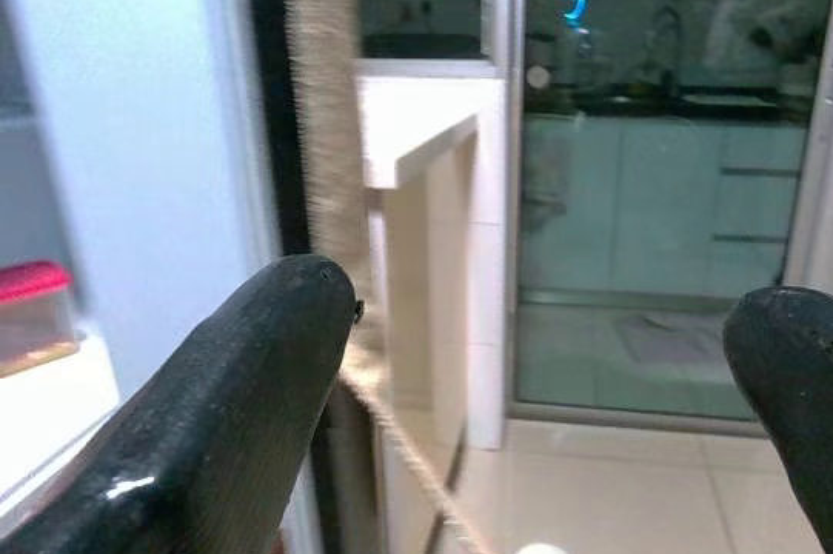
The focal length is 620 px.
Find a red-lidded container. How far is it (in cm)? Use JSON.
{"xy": [33, 311], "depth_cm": 45.6}
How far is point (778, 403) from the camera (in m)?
0.086
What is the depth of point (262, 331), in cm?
7.3
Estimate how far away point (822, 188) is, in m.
1.118
